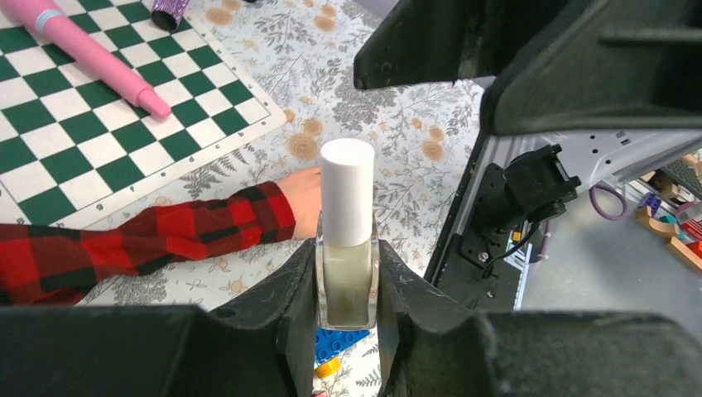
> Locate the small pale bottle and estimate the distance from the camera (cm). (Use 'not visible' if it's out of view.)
(347, 285), 11.7 cm
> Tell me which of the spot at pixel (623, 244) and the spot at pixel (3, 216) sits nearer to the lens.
The spot at pixel (3, 216) sits closer.
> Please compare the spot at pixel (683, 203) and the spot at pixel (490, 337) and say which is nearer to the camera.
Closer: the spot at pixel (490, 337)
